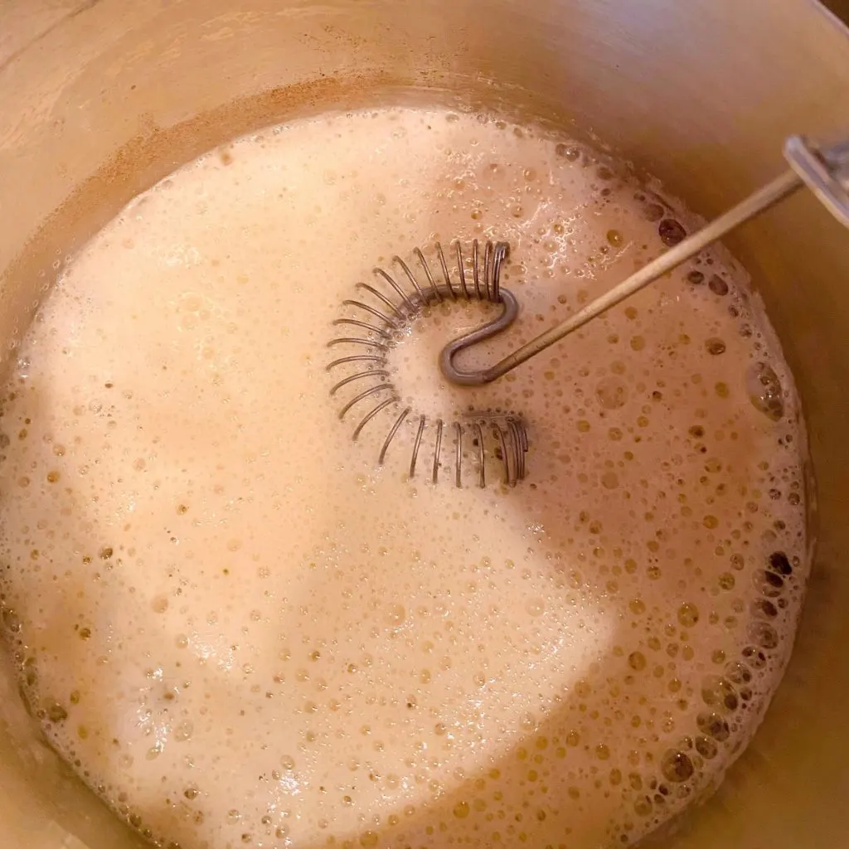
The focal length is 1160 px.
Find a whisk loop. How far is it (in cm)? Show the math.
Location: (381, 338)
Opposite edges: (398, 256), (459, 486)
Size in pixels = √((459 − 398)² + (486 − 256)²) = 238 px
Physical size ≈ 5.7 cm
Depth = focal length × physical size ÷ size in pixels = 1160 × 5.7 ÷ 238 = 27.8 cm
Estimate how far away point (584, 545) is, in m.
0.27
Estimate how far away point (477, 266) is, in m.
0.28
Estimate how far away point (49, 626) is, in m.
0.27
